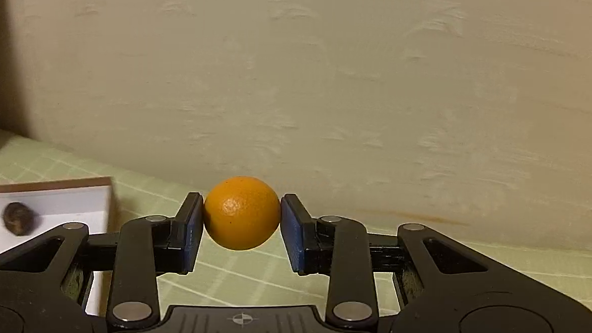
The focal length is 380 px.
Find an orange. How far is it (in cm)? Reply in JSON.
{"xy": [241, 208], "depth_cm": 13.2}
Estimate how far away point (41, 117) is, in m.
0.562
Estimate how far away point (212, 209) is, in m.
0.135
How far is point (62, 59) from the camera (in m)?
0.492
